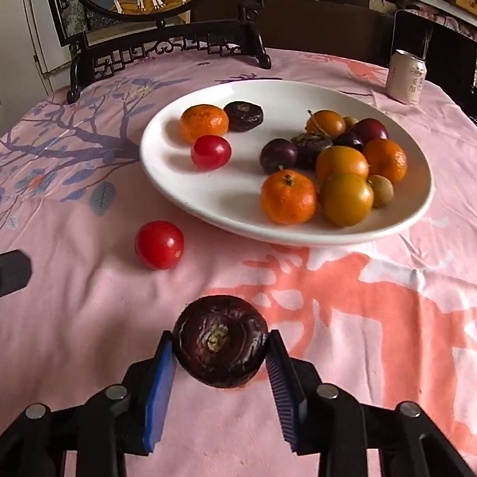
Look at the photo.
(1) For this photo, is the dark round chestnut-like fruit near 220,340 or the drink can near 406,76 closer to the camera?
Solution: The dark round chestnut-like fruit
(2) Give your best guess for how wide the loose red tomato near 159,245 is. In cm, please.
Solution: Roughly 3.1 cm
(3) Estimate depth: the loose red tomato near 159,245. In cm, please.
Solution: Roughly 17.0 cm
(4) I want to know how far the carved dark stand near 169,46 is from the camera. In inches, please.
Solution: Roughly 16.9 in
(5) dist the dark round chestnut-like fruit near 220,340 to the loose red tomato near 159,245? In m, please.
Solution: Roughly 0.084 m
